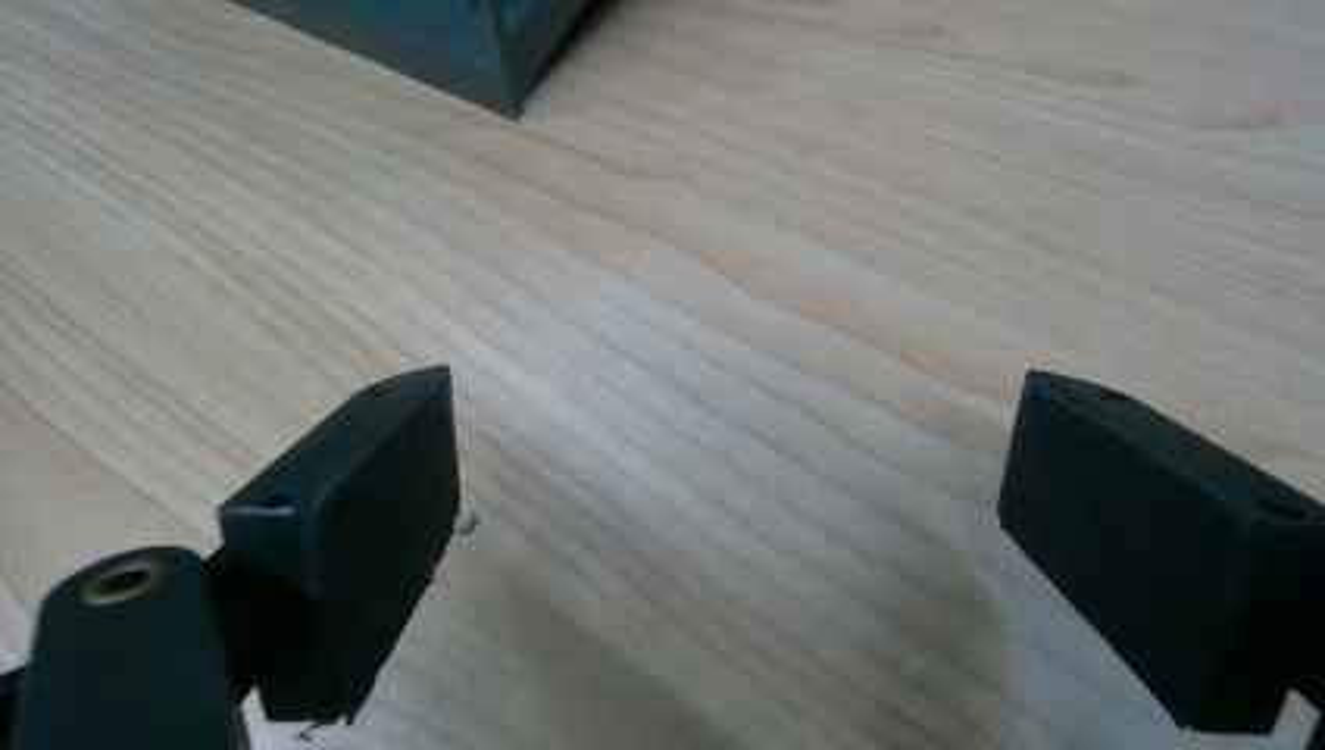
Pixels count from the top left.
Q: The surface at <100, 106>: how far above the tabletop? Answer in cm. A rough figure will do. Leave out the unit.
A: 0
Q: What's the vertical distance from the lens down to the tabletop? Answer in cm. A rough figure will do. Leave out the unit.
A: 11
